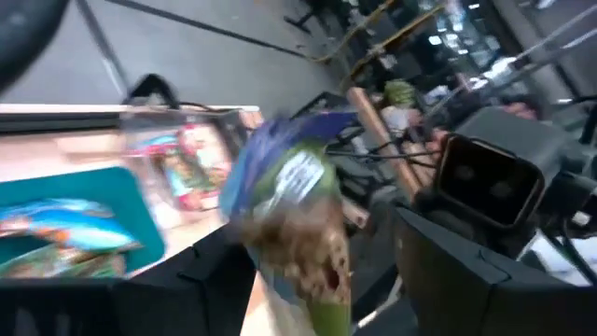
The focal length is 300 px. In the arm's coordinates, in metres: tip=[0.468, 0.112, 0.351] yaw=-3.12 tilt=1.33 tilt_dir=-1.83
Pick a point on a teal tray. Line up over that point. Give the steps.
Teal tray: at (56, 229)
Going straight down, the gripper lands: below the picture
Error right in the picture ≈ -0.052 m
Error up in the picture ≈ 0.119 m
Picture right, in the arm's axes = (cos(yaw), sin(yaw)) = (cos(-3.12), sin(-3.12)) = (-1.000, -0.022)
Picture up, in the arm's axes = (-sin(yaw), cos(yaw)) = (0.022, -1.000)
Move = error right × picture right + error up × picture up = -0.052 × (-1.000, -0.022) + 0.119 × (0.022, -1.000) = (0.055, -0.118) m
New position = tip + move = (0.468, 0.112) + (0.055, -0.118) = (0.523, -0.006) m
Length of the move = √(0.055² + (-0.118)²) = 0.130 m
Lined up before the move (within 0.02 m)? 0.130 ≥ 0.02, so no
